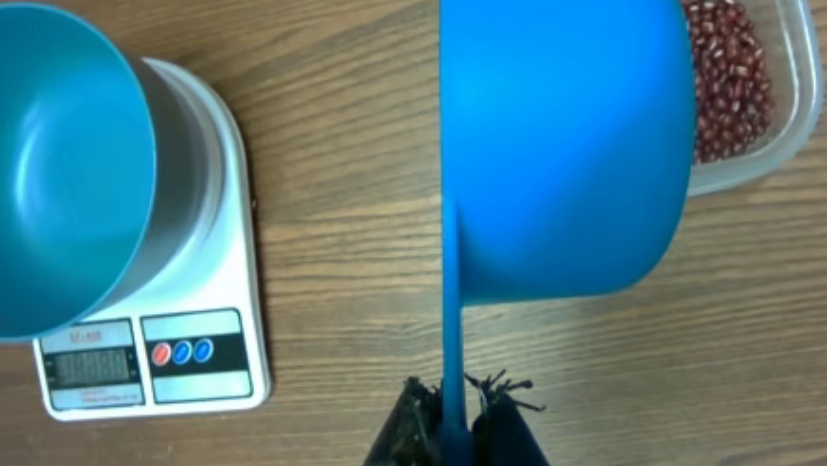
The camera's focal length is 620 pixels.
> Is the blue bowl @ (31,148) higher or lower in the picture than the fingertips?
higher
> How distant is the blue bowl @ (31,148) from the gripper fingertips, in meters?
~0.388 meters
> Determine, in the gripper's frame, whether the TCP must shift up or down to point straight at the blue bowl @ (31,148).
down
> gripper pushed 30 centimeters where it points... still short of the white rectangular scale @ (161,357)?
nope
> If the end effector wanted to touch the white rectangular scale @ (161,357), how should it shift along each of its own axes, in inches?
left 7.6 inches; down 6.8 inches; forward 8.9 inches
